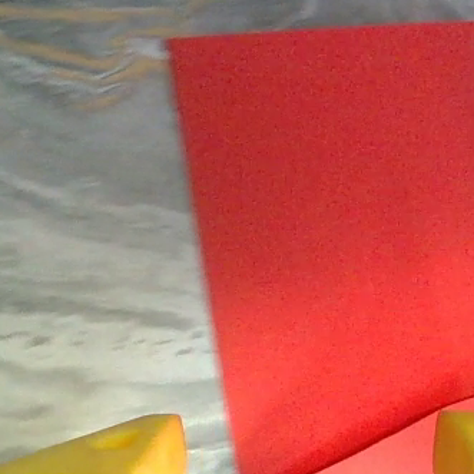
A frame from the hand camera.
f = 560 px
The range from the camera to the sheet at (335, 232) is 5.3 inches.
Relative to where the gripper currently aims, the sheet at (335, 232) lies 0.3 inches right and 0.5 inches up.
